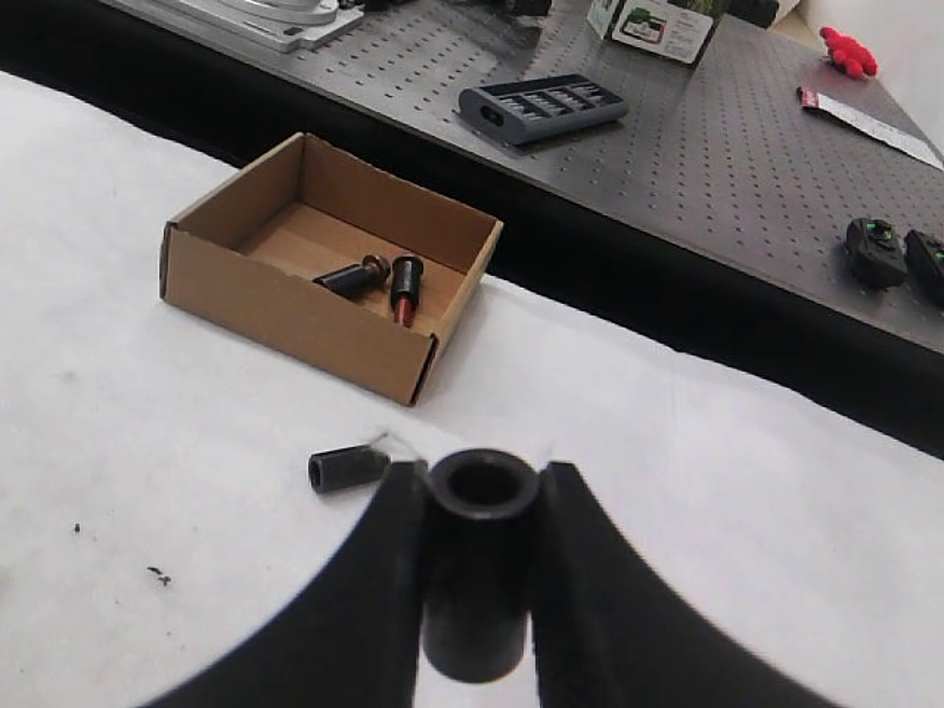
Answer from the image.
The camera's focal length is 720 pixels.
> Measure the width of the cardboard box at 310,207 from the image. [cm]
about 15.4 centimeters
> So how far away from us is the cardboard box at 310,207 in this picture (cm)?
about 51.4 centimeters
